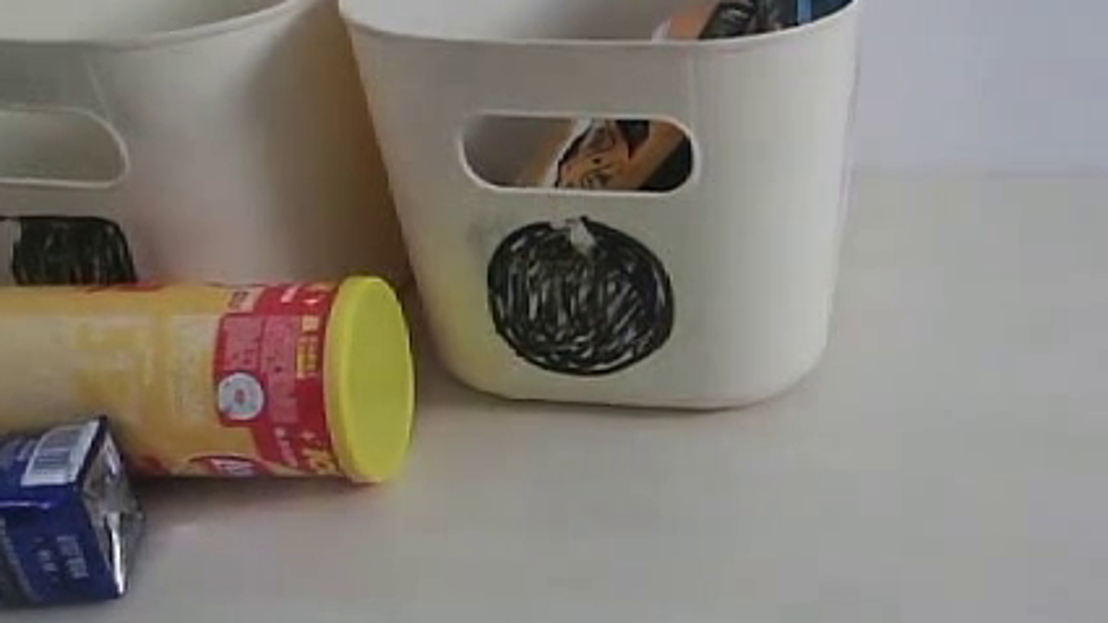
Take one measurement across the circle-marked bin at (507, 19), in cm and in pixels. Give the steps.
Physical size ≈ 16.1 cm
Edges: (384, 149), (848, 149)
Size in the image = 848 - 384 = 464 px
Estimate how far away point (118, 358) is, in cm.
42.1
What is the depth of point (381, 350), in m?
0.45
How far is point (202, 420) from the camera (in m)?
0.42
